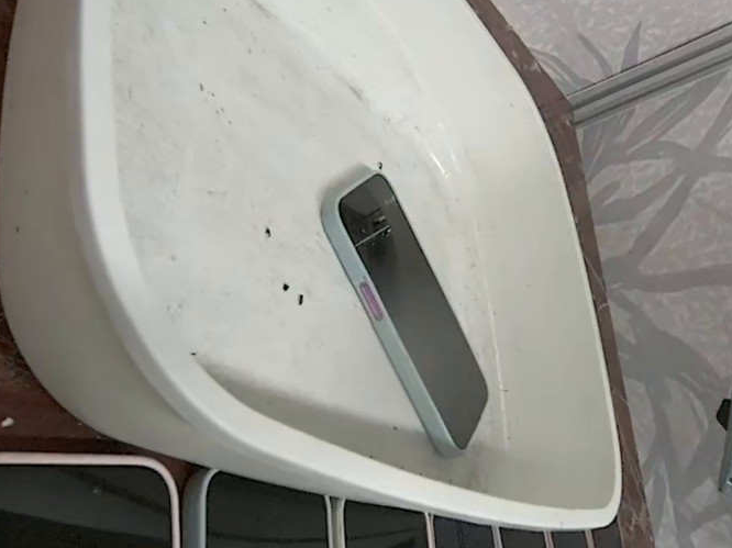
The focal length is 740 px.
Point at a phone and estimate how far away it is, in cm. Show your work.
Pixel: (373, 236)
Edges: (347, 187), (471, 435)
Size in the image = sqrt((471 - 347)^2 + (435 - 187)^2) = 277 px
True size ≈ 14.9 cm
Depth = focal length * true size / size in the image = 740 * 14.9 / 277 = 39.8 cm
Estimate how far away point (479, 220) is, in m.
0.53
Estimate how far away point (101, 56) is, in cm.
17.5
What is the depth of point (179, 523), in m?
0.25
